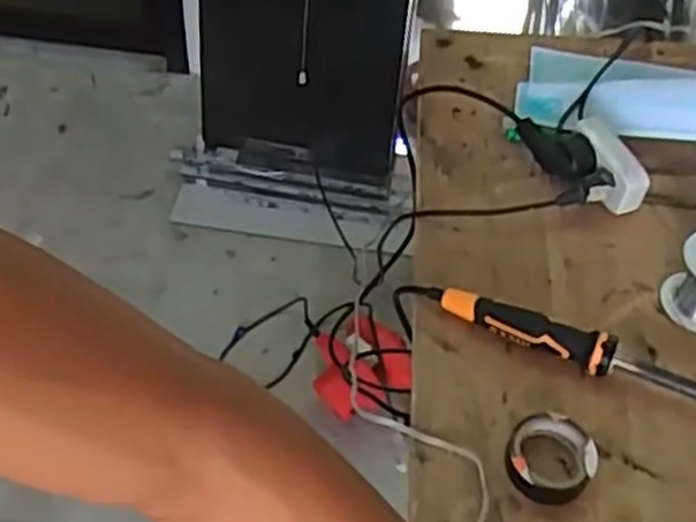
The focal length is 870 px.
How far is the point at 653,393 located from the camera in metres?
0.595

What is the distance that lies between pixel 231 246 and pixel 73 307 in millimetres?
1398

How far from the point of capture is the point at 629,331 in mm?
642

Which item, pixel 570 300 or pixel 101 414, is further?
pixel 570 300

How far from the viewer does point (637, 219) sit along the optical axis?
69.9 cm

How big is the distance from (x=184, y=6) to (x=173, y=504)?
1611 mm

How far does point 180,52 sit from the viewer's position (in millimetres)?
1883

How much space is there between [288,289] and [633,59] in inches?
36.46

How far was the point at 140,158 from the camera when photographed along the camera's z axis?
1.789 m

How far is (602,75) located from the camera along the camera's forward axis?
75.9 centimetres

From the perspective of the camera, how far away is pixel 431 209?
0.707 m

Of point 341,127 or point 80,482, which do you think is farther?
point 341,127

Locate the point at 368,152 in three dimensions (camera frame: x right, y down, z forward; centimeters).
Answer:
(4.5, -24.2, 192.3)

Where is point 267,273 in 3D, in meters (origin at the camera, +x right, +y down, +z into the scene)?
(-0.152, 0.024, 1.636)

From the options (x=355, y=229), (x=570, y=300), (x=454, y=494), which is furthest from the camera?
(x=355, y=229)

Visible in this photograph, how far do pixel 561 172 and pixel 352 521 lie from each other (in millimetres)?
453

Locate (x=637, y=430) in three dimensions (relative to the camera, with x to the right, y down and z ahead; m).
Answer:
(0.192, 0.112, 0.590)

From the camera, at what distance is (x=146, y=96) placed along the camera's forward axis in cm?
197.6

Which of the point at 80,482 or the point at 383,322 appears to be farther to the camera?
the point at 383,322

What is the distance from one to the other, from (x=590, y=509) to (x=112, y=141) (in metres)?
1.507

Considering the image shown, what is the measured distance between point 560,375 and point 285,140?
141.7 cm

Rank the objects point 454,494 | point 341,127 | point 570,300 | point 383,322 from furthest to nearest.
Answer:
point 341,127, point 383,322, point 570,300, point 454,494

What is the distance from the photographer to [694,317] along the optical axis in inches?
25.28
